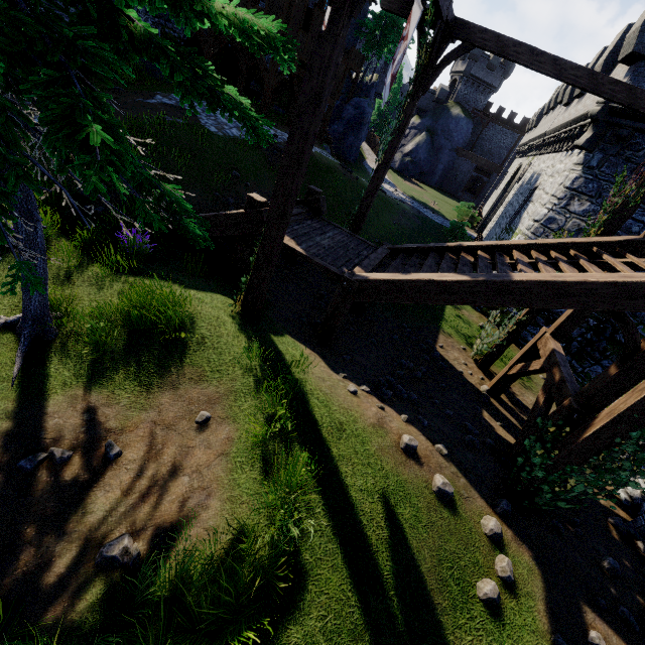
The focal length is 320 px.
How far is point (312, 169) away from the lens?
16.3 m

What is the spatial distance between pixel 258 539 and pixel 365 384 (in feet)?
12.1

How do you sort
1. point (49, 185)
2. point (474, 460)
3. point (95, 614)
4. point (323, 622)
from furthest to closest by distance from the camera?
point (49, 185) → point (474, 460) → point (323, 622) → point (95, 614)

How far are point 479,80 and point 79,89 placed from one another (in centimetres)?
5930

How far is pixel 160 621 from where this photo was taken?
10.0ft

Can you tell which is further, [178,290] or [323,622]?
[178,290]

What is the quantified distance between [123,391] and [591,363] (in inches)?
610

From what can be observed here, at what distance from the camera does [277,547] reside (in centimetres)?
350

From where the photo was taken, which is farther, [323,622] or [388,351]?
[388,351]

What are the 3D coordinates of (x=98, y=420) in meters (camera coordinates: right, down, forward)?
(-3.18, 1.39, 4.57)

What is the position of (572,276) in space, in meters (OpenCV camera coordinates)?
(4.13, -0.76, 5.31)

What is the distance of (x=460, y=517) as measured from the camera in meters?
4.91

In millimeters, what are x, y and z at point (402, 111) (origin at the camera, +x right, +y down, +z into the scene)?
(2242, -5908, 9023)

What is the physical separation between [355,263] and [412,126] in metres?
50.0

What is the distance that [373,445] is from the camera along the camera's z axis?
5.04m

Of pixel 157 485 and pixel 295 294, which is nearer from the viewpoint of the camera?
pixel 157 485

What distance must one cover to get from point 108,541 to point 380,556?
3100mm

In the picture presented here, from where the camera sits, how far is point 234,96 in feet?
13.6

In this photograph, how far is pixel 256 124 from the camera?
359 cm

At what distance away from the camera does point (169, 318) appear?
217 inches

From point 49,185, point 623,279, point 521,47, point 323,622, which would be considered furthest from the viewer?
point 521,47

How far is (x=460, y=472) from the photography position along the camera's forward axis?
220 inches

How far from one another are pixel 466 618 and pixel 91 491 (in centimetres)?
489
